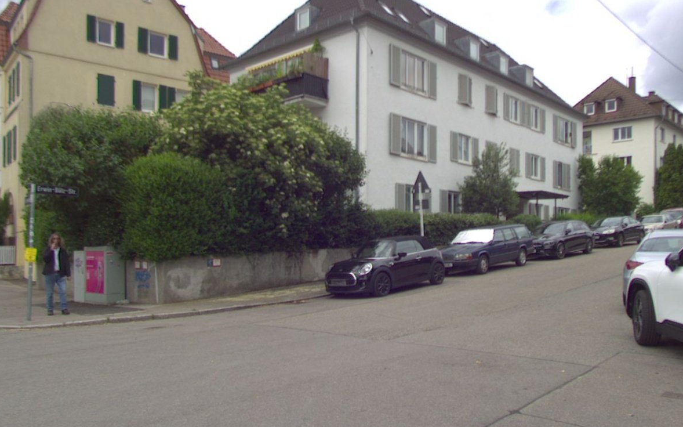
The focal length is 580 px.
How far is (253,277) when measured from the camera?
1631 cm

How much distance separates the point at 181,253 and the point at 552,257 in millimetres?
13393

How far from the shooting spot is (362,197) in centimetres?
2366

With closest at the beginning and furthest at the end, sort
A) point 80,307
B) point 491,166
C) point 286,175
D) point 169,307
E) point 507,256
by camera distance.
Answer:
point 169,307
point 80,307
point 286,175
point 507,256
point 491,166

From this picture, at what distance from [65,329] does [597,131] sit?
55829 millimetres

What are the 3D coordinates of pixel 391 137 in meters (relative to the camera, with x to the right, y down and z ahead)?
(2.13, -3.16, 24.97)

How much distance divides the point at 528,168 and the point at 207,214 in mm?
24509

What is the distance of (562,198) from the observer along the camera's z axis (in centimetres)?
3802

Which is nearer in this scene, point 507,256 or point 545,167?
point 507,256

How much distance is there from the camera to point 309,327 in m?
9.58

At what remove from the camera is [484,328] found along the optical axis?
855 cm

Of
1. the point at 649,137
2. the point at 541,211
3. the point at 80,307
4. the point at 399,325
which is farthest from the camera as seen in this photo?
the point at 649,137

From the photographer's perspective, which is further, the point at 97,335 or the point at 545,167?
the point at 545,167

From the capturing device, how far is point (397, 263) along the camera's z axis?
49.4 ft

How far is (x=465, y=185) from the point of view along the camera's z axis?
27.1m

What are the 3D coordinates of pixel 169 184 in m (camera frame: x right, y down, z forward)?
(-4.16, -0.68, 14.22)

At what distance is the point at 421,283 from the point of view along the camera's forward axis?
622 inches

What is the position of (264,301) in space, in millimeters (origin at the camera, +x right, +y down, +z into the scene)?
(-1862, 2084, 13970)

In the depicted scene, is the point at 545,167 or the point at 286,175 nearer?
the point at 286,175

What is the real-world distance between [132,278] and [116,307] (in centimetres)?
181

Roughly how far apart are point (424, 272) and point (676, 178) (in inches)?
1724

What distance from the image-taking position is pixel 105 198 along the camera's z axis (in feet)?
50.6

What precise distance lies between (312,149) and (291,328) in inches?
335
